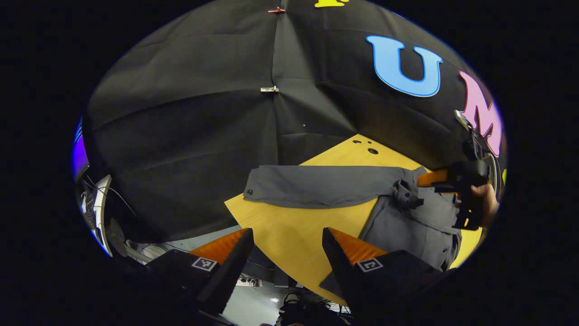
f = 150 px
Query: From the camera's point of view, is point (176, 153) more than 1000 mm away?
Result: no
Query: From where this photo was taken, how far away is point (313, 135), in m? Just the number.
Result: 0.773
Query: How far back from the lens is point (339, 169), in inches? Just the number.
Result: 17.3
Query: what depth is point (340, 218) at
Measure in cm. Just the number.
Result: 29.5
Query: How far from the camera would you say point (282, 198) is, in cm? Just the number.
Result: 33.7
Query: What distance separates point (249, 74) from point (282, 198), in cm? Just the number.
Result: 62.6
